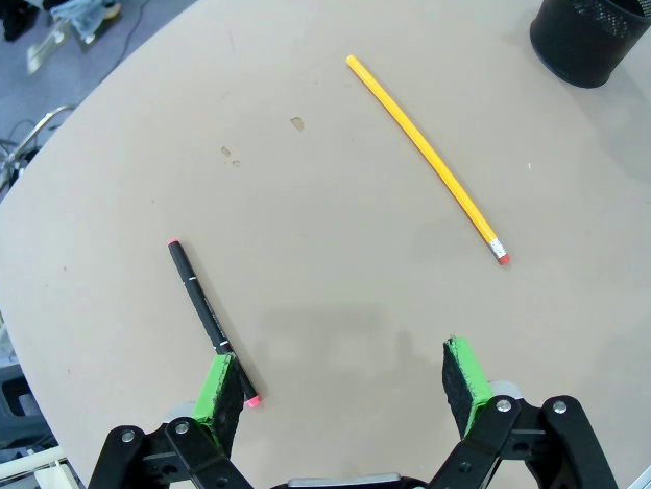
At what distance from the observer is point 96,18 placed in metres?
1.430

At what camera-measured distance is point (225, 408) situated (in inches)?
4.58

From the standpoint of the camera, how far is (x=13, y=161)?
1.263m

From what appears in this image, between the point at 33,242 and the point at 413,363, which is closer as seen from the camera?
the point at 413,363

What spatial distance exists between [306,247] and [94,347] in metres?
0.207

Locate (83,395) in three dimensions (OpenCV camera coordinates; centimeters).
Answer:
(-21.9, 13.5, 27.4)

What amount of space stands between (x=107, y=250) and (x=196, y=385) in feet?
0.447

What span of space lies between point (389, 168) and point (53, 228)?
0.312 metres

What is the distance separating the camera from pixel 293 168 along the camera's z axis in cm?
26.5

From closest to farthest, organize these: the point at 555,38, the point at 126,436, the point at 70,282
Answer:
1. the point at 126,436
2. the point at 555,38
3. the point at 70,282

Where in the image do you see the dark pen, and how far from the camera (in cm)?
(211,315), 25.5 cm

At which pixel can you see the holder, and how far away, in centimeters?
(596,31), 17.6 centimeters

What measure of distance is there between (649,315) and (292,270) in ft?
0.901

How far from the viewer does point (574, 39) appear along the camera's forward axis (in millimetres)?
197

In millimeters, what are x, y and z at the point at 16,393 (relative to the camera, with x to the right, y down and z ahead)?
(-1263, 598, 1078)

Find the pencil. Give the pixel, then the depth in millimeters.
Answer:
(429, 154), 246 millimeters

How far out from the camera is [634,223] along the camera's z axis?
0.217 m

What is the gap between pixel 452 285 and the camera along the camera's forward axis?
23.7 centimetres

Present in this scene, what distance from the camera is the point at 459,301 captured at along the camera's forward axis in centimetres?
23.5

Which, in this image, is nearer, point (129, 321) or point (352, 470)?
point (352, 470)
